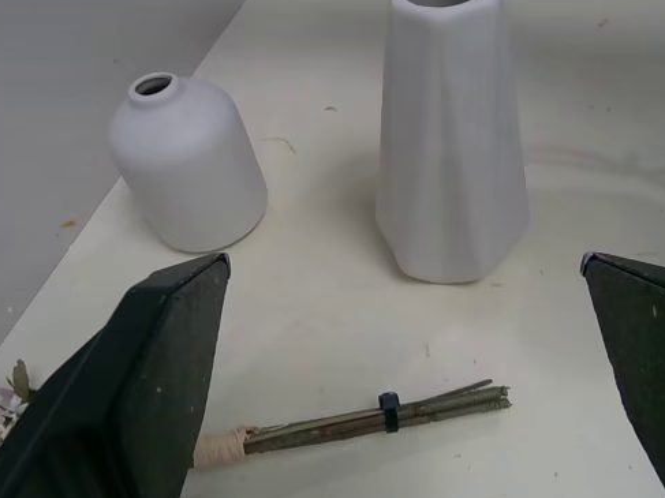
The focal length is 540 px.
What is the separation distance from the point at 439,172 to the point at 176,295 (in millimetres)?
162

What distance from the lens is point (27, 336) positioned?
0.983 ft

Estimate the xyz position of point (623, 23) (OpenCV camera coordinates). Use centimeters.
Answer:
(22.2, -17.3, 39.4)

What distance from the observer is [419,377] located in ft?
0.810

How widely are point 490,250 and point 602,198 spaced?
0.086 m

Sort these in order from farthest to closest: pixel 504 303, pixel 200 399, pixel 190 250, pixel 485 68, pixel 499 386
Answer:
pixel 190 250, pixel 504 303, pixel 499 386, pixel 485 68, pixel 200 399

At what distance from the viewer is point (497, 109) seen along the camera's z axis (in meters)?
0.208

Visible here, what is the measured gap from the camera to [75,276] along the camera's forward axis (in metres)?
0.322

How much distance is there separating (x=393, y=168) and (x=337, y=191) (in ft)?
0.325

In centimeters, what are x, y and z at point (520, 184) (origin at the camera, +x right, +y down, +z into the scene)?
(8.8, -3.0, 24.8)

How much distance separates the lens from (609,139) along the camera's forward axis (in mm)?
320

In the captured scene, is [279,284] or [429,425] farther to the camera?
[279,284]

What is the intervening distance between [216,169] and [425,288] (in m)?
0.123

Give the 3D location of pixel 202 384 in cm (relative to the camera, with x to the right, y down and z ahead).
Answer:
(-2.1, 2.2, 8.9)

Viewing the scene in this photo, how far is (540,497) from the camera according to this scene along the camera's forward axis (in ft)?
0.677

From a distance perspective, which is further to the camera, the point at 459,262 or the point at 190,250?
the point at 190,250

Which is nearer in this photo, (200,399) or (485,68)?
(200,399)

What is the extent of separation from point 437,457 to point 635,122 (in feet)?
0.803

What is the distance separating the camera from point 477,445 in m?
0.223

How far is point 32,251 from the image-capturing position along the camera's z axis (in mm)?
343

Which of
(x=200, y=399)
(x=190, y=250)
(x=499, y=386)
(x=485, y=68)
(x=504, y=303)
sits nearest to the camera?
(x=200, y=399)

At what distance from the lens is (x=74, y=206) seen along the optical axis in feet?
1.193
